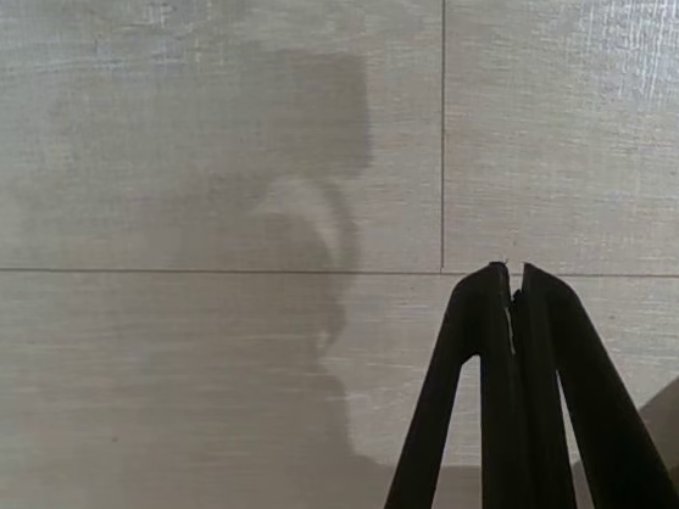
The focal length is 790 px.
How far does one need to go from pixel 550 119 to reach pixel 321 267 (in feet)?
0.49

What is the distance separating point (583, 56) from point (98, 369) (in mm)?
336

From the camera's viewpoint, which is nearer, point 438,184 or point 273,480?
point 438,184

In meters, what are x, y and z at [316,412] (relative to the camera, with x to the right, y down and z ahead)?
(-0.014, 0.098, 0.492)

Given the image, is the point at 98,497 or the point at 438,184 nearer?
the point at 438,184

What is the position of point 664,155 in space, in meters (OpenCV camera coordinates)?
(0.174, -0.054, 0.411)

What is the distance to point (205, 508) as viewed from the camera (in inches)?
20.73

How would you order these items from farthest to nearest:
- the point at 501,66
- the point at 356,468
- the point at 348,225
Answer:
the point at 356,468
the point at 348,225
the point at 501,66

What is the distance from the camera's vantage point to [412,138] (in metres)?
0.43

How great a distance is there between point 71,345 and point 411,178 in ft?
0.76

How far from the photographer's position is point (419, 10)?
0.41 m

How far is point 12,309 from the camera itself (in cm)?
49.6

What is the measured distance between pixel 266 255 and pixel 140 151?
86 mm

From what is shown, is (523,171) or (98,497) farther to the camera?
(98,497)

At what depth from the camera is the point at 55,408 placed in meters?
0.52

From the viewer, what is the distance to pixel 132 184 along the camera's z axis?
1.510 feet

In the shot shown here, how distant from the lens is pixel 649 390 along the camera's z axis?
1.494 ft

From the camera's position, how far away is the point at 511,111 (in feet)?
1.37

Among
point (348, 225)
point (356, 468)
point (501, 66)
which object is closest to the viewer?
point (501, 66)

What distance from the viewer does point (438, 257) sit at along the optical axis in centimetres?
44.8

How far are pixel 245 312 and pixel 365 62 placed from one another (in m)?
0.16

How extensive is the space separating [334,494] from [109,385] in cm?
15.7

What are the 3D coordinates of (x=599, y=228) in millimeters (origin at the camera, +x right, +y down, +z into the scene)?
(144, -15, 429)
